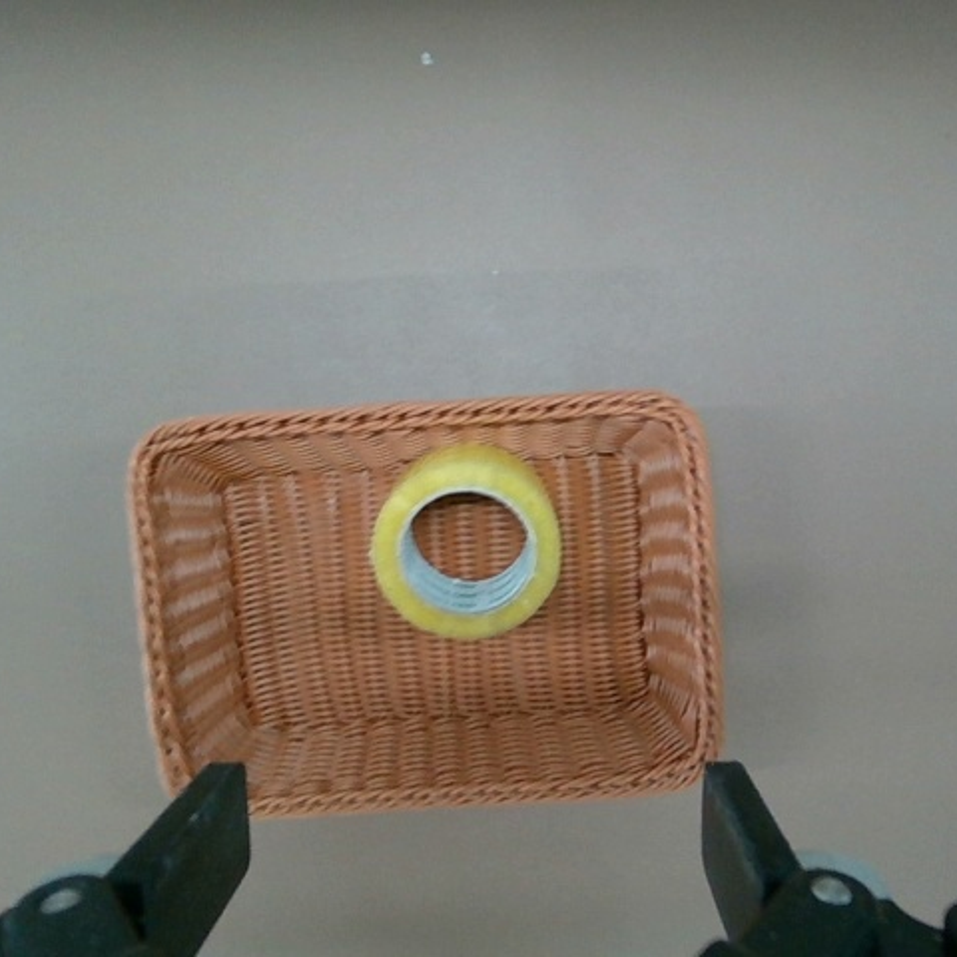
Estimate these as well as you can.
Q1. If held right in front of the wrist camera, which would block less of the view, the tape or the brown basket at (x=288, y=672)?
[A] the tape [B] the brown basket
A1. A

Q2. If only a small patch of counter is free, is the brown basket at (x=288, y=672) the worse one to put there rather than the tape?
[A] yes [B] no
A2. A

